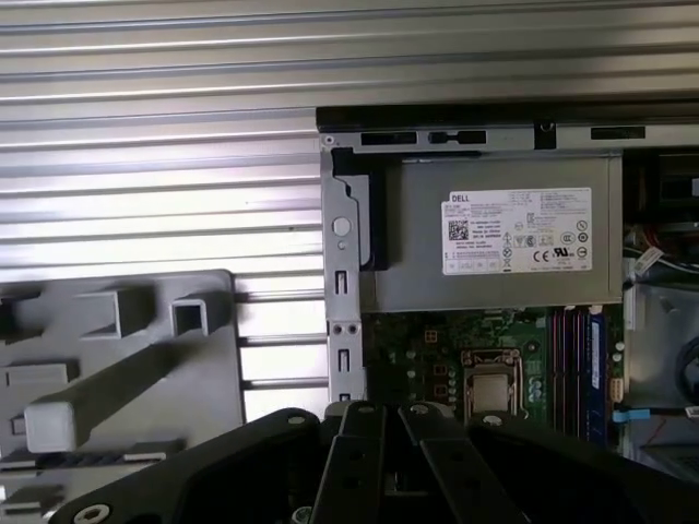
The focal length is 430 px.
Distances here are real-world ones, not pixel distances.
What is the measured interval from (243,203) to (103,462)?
255mm

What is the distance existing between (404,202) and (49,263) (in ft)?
1.098

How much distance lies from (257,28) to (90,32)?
143 mm

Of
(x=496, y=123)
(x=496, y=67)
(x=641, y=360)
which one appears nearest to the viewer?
(x=496, y=123)

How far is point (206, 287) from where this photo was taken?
14.66 inches

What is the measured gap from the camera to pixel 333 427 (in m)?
0.123

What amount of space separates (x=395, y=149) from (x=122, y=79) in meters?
0.287

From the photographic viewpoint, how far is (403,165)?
21.9 cm

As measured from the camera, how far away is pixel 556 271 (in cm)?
22.3

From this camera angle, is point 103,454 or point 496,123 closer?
point 496,123

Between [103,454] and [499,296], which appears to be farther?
[103,454]

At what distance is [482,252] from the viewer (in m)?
0.222

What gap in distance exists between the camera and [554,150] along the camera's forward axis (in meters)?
0.211

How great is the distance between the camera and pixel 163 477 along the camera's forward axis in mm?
89

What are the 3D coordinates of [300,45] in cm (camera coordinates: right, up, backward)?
(-4.1, 18.6, -36.1)

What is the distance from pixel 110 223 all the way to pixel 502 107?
0.331 meters

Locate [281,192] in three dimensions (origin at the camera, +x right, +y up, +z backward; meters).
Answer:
(-0.059, 0.064, -0.372)

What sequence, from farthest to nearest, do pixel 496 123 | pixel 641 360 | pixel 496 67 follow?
1. pixel 641 360
2. pixel 496 67
3. pixel 496 123

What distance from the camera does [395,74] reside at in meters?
0.362

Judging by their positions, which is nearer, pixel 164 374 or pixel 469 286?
pixel 469 286

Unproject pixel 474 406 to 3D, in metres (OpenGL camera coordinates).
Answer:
(0.107, -0.120, -0.369)

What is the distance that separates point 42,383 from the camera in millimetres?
372

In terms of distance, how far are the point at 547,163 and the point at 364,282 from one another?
0.112m
